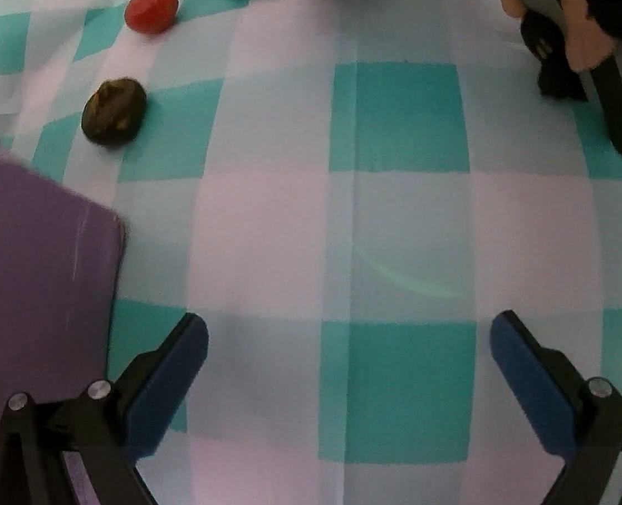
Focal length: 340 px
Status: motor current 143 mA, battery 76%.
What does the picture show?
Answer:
A gripper is held over a checked cloth with a purple box-like object, a small dark brown item, a red item and part of a dark and tan object around the edges.
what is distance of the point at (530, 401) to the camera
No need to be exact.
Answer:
0.07 metres.
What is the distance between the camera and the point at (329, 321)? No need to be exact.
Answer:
0.12 metres.
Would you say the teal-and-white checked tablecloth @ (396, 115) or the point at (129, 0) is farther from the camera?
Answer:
The point at (129, 0).
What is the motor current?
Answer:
The motor current is 143 mA.
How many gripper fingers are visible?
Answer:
Two gripper fingers are visible.
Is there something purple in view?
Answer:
Yes, on the left side.
